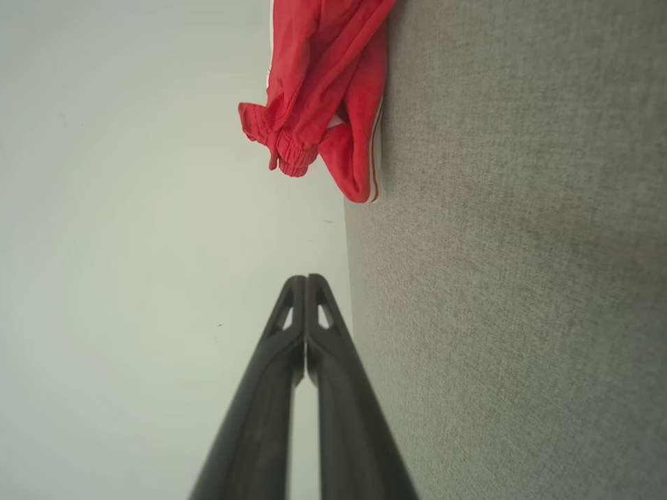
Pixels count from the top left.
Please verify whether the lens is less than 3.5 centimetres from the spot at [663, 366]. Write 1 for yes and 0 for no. 0
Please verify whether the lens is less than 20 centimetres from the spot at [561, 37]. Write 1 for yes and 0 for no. 1
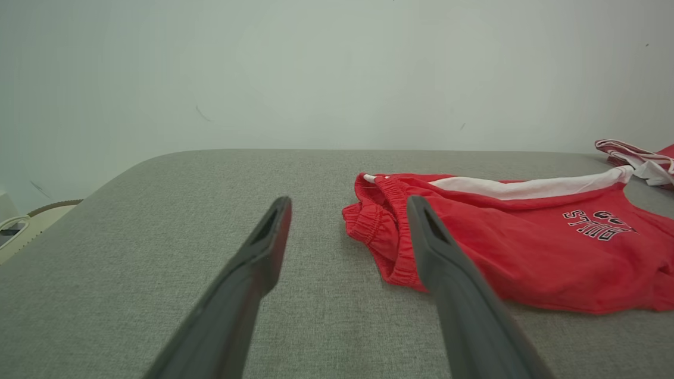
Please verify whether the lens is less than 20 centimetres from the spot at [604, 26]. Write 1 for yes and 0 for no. 0
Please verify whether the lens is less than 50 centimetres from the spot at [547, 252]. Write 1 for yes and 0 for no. 1
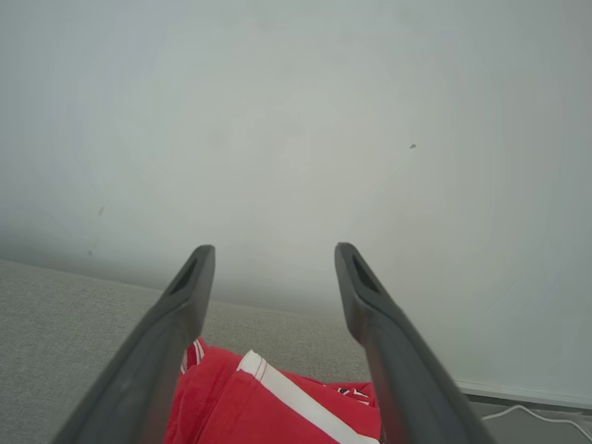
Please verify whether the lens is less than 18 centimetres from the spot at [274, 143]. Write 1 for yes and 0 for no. 0
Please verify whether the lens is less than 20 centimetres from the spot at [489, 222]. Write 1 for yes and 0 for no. 0
